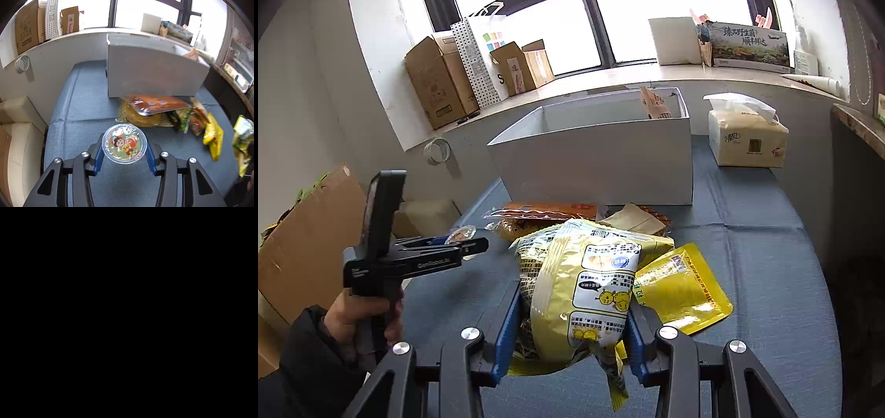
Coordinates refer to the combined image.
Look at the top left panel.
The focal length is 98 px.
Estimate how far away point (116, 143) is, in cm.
9.7
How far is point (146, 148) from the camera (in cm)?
9.8
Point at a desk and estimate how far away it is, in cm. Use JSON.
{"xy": [76, 127], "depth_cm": 16.2}
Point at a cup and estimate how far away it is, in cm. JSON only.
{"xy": [124, 144], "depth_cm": 9.8}
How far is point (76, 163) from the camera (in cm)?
6.3
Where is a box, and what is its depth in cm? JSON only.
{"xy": [152, 74], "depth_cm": 18.9}
